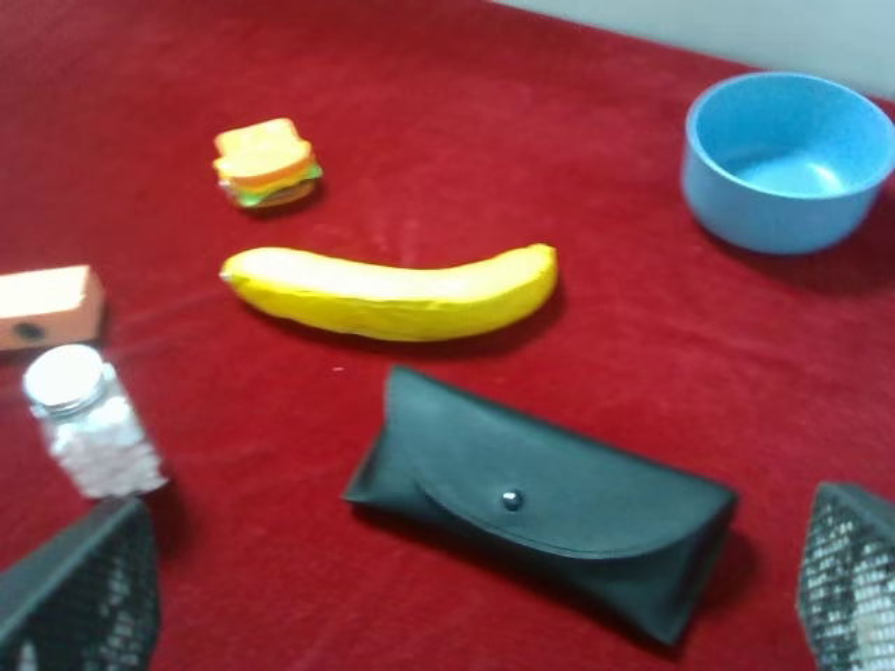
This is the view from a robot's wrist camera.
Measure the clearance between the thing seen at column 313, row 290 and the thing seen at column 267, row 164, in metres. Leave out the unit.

0.063

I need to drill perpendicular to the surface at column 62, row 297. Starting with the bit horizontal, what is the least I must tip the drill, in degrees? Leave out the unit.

85

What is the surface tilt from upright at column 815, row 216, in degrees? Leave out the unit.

7

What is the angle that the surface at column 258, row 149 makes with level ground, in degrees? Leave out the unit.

1

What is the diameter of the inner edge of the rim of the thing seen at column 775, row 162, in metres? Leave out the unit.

0.107

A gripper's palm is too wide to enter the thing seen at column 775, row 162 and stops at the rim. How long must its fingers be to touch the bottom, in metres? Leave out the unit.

0.053

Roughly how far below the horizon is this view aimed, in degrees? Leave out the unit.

51

